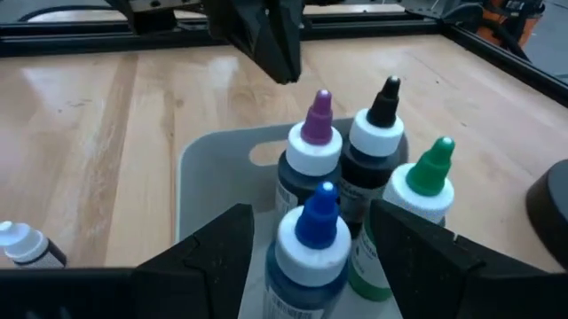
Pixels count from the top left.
[request] If the frame were rotated by one half-turn, where would the green-tipped bottle at pixel column 419, row 189 sit relative to the purple-tipped bottle at pixel column 308, row 167, left or right?
[reply] Left
[request] Measuring horizontal pixel position from the image's left edge, is the purple-tipped bottle at pixel column 308, row 167 farther from that edge than the green-tipped bottle at pixel column 419, row 189?
[reply] No
